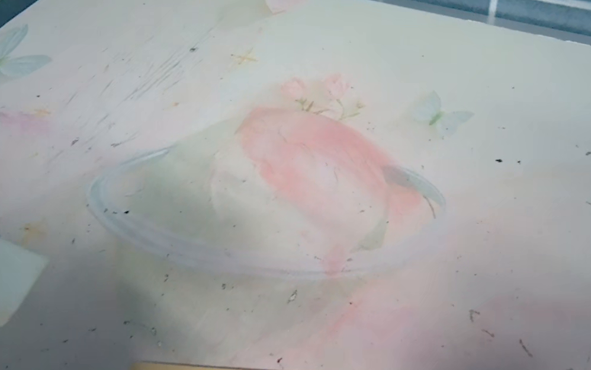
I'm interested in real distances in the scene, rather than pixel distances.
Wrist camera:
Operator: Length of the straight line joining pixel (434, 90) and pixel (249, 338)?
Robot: I'd say 225mm.
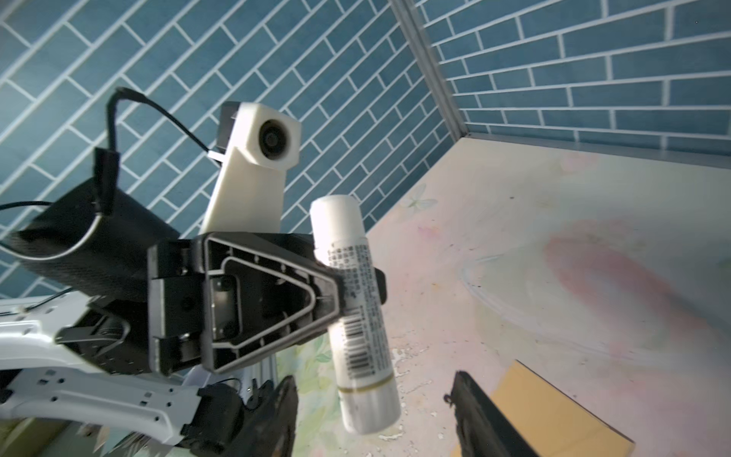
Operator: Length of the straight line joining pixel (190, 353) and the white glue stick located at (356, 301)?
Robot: I'd say 96mm.
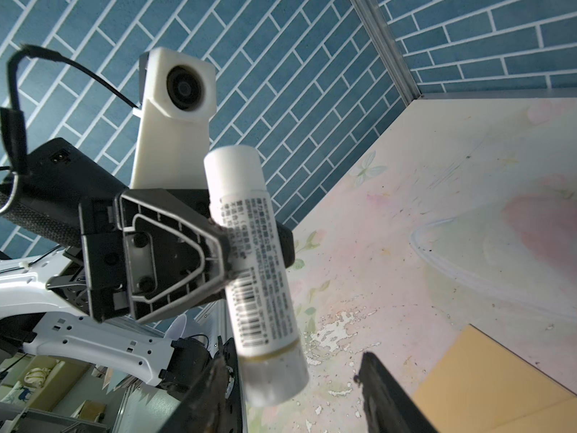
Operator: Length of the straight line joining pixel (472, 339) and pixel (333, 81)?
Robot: I'd say 597mm.
